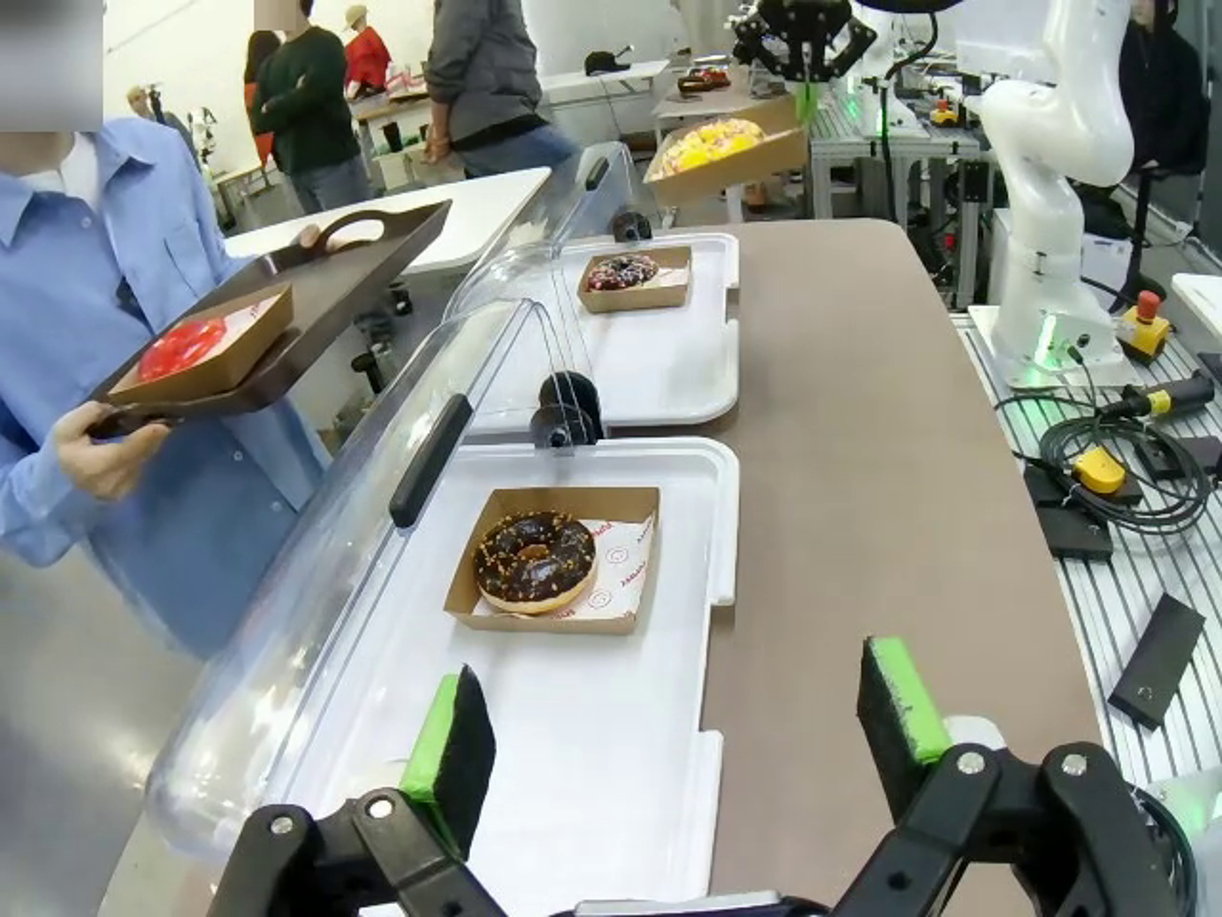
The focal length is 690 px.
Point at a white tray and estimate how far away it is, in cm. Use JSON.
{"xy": [600, 810], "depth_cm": 37.2}
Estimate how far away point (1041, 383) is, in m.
0.82
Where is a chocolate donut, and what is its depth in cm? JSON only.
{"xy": [537, 554], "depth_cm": 51.6}
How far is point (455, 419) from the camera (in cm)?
35.9
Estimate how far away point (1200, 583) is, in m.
0.54
